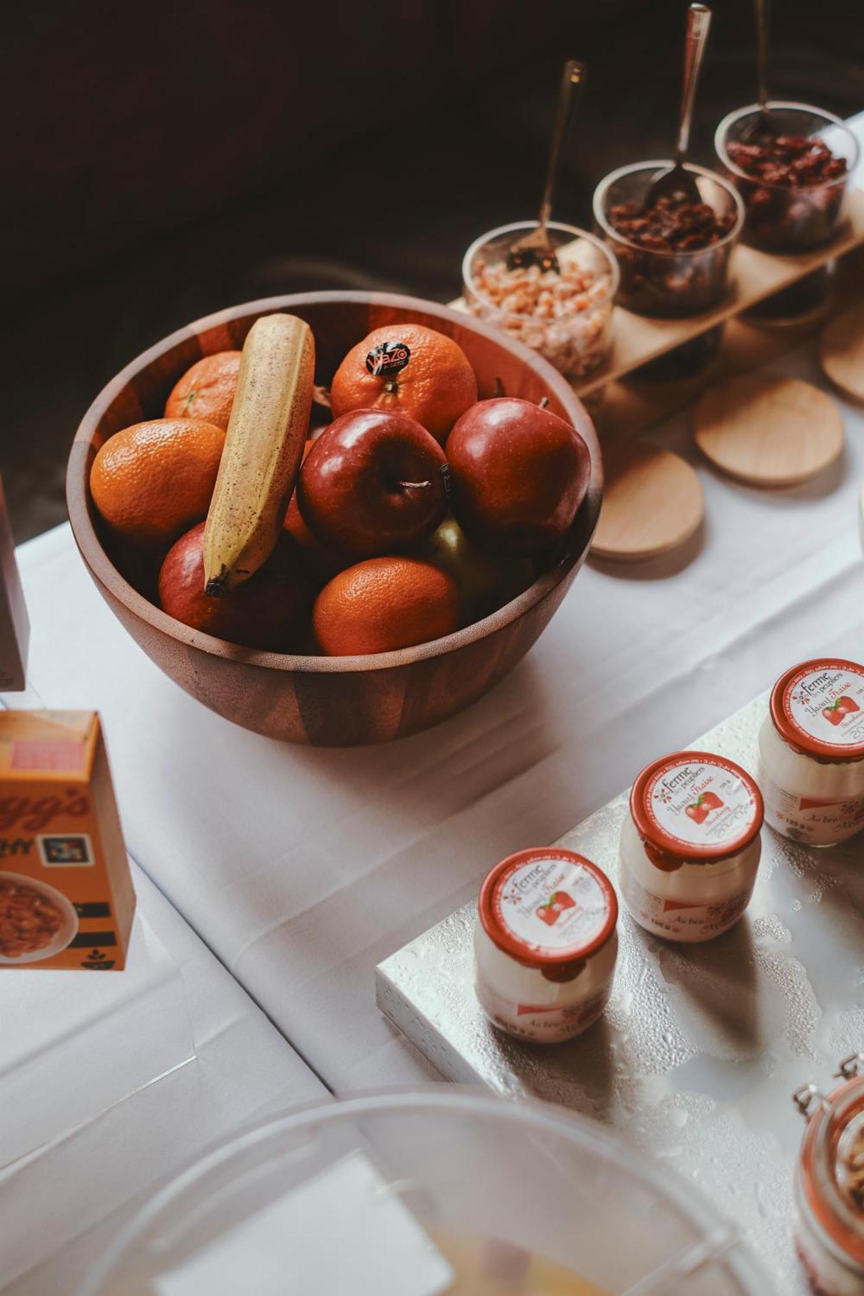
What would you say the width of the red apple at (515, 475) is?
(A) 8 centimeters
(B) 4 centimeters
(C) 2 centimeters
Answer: A
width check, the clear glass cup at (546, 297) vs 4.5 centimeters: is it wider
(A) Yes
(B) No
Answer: A
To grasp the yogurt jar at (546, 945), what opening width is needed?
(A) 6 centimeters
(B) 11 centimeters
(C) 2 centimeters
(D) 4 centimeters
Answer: A
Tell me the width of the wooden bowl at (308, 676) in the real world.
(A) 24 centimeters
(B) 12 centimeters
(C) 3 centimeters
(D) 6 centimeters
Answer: A
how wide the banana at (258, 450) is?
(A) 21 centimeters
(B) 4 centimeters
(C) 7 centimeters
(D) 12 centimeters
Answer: B
